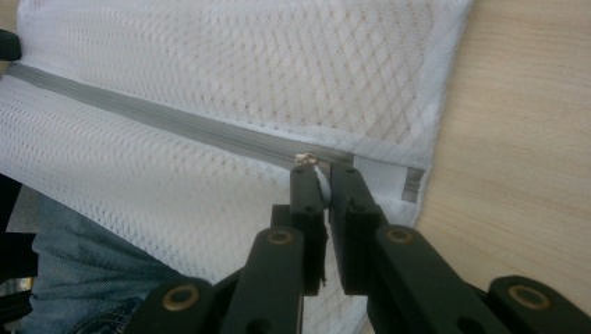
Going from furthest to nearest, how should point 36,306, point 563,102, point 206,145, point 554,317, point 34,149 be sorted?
point 36,306 > point 34,149 > point 206,145 > point 563,102 > point 554,317

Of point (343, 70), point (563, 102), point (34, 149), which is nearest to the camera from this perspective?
point (563, 102)

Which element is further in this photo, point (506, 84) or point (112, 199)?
point (112, 199)

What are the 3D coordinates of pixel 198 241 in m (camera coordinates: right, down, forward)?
(-0.059, 0.046, 0.185)

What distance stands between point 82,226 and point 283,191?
0.249m

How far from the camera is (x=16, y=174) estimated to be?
278 millimetres

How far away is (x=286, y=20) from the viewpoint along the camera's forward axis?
172 mm

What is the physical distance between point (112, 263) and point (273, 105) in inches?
9.82

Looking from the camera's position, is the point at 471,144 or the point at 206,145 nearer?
the point at 471,144

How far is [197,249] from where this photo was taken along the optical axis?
184mm

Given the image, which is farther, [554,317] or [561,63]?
[561,63]

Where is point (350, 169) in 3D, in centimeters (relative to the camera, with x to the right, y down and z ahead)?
(2.0, 0.1, 11.0)

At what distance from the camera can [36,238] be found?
1.069 ft

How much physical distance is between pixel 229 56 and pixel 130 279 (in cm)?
24.3

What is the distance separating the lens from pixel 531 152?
122 mm

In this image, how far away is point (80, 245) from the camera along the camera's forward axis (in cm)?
29.6

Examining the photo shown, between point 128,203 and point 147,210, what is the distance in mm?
19

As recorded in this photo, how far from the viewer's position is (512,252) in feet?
0.403

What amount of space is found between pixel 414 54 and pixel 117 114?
21.3 centimetres

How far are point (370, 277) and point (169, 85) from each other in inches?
7.37

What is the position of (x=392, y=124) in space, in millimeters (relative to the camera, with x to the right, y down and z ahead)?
(46, -20, 143)

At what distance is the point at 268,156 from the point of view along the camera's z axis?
0.557 ft

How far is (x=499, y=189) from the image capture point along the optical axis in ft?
0.412
